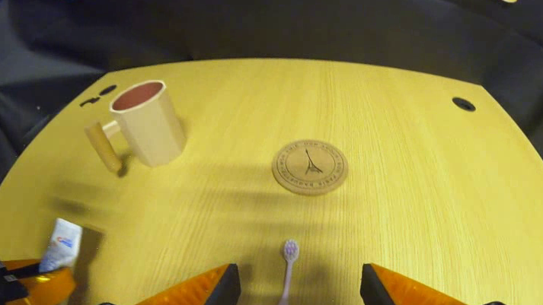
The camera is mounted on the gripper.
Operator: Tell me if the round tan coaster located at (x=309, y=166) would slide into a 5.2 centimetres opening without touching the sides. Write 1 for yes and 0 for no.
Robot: 0
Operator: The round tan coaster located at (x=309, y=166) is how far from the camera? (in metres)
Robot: Estimated at 0.286 metres.
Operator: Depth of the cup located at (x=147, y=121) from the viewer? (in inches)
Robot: Maybe 9.4 inches.
